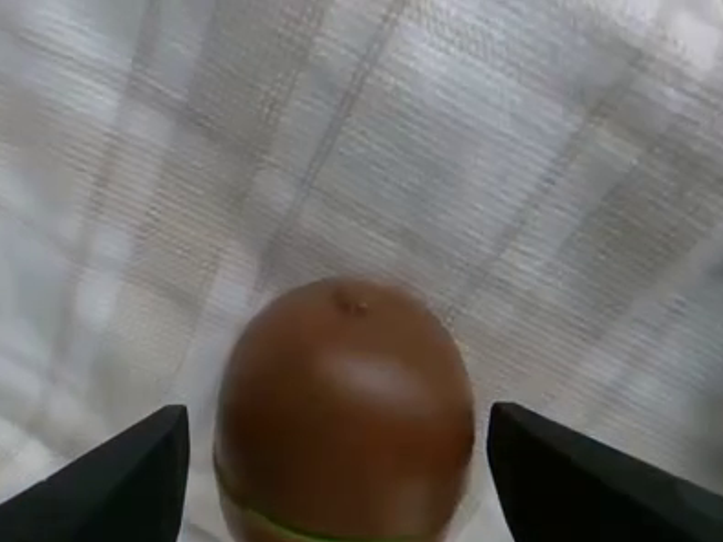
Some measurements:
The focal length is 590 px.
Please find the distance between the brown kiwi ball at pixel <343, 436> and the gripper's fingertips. 13 millimeters
